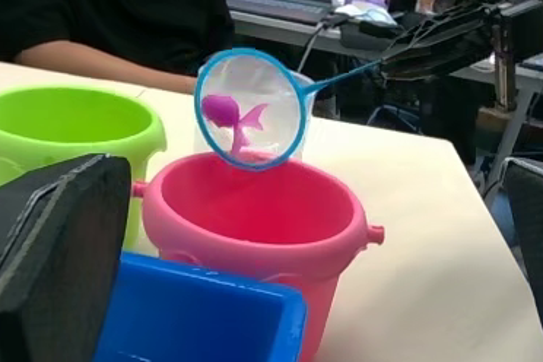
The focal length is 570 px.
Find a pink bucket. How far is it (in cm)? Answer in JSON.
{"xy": [283, 224], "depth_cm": 36.5}
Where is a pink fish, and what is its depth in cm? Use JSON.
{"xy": [219, 107], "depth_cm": 33.3}
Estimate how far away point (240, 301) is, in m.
0.254
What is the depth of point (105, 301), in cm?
8.7
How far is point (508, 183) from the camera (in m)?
0.098
